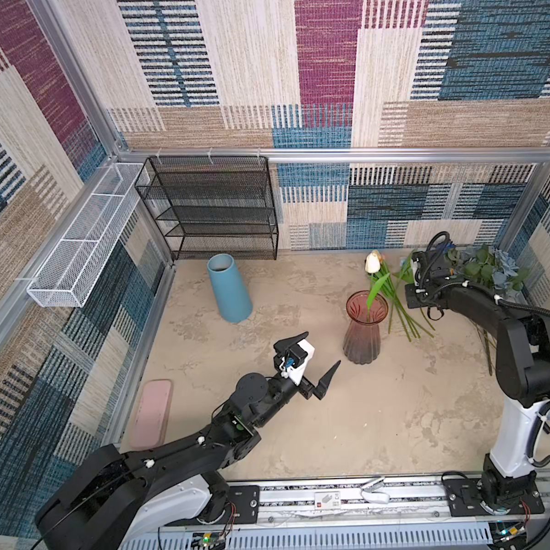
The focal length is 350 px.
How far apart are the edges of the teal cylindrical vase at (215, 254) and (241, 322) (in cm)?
23.0
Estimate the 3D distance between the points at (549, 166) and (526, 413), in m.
0.78
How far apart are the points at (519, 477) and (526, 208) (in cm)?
82.6
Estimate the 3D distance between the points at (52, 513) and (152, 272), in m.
0.85
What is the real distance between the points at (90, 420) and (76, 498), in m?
0.47
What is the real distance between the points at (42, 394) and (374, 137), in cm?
98.3
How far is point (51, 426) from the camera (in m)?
0.72
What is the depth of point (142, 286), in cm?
110.0
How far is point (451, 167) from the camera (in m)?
1.05
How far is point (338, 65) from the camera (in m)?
0.81
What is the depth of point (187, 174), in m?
1.03
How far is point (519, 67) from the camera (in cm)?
83.2
